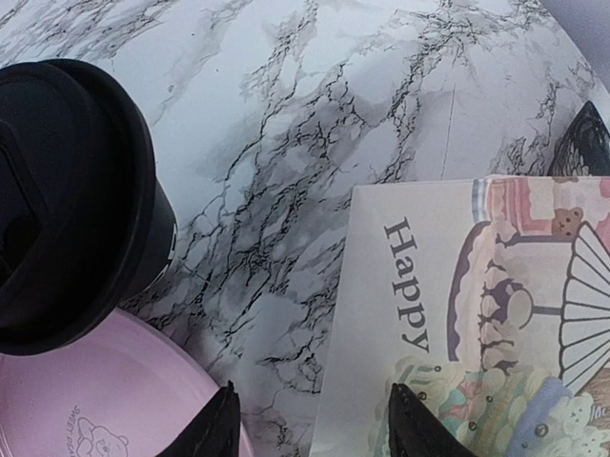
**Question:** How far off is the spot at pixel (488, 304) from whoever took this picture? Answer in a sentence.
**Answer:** Relative to the camera, the spot at pixel (488, 304) sits at a depth of 3.2 in.

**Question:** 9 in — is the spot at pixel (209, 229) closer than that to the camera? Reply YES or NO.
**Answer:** YES

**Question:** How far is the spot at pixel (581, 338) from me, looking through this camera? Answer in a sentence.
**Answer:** The depth at the spot at pixel (581, 338) is 2.4 in.

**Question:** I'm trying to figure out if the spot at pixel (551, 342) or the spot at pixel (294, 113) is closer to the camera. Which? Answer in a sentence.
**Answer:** In the comparison between the spot at pixel (551, 342) and the spot at pixel (294, 113), the closer to the camera is the spot at pixel (551, 342).

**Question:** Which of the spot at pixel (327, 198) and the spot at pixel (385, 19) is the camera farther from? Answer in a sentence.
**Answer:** Of the spot at pixel (327, 198) and the spot at pixel (385, 19), the one with the larger depth is the spot at pixel (385, 19).

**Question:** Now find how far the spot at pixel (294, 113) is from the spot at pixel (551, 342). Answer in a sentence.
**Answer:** In the real scene, the spot at pixel (551, 342) and the spot at pixel (294, 113) are separated by 7.4 in, point to point.

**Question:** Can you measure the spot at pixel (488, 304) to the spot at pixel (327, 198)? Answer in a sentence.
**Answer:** Between the spot at pixel (488, 304) and the spot at pixel (327, 198), the distance is 5.1 in.

